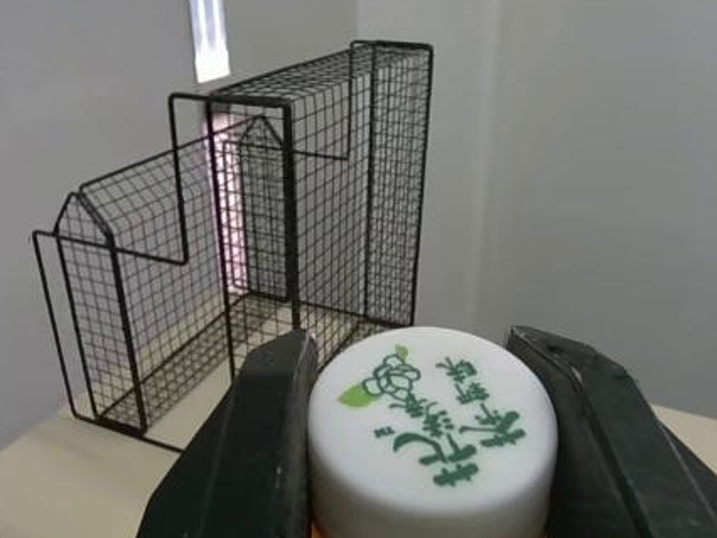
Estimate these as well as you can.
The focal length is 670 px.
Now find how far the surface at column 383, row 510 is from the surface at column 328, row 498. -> 0.8 cm.
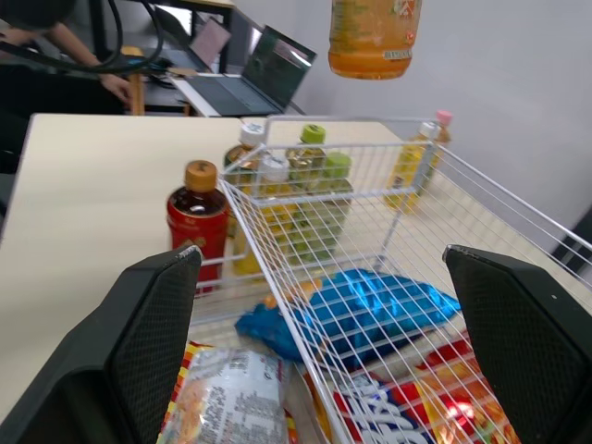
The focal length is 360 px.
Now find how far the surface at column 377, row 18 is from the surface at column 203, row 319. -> 31.3 cm.
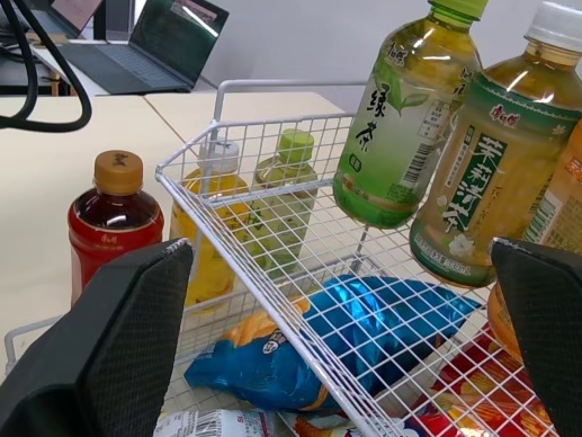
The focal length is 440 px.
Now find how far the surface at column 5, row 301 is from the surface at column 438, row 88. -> 36.7 cm.
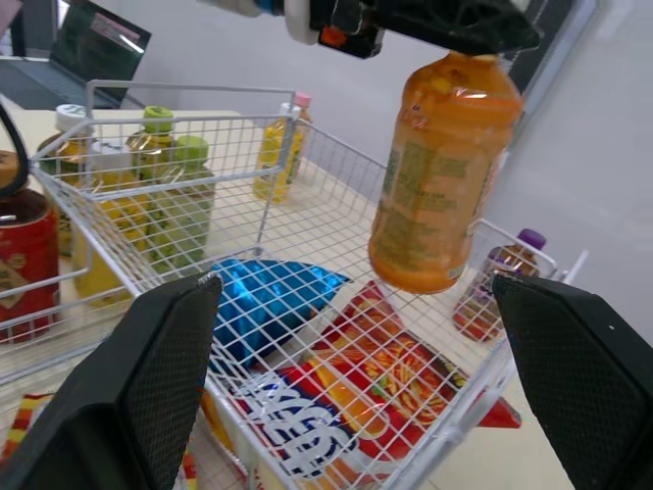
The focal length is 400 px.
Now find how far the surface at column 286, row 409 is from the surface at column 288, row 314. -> 8.5 cm.
